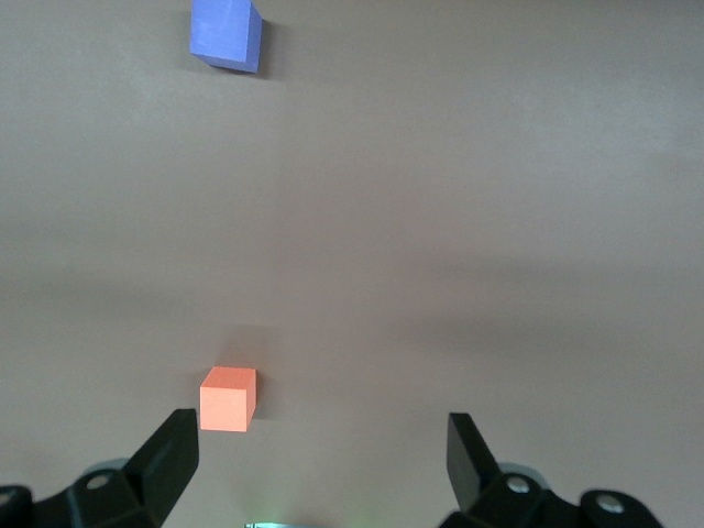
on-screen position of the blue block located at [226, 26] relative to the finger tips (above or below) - above
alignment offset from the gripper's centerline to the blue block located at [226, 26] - 121 millimeters left / 275 millimeters up
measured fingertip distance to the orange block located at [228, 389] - 422 millimeters
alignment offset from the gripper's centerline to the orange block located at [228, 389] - 148 millimeters left / 143 millimeters down
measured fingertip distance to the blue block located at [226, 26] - 434 millimeters
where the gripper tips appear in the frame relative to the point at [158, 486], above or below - above
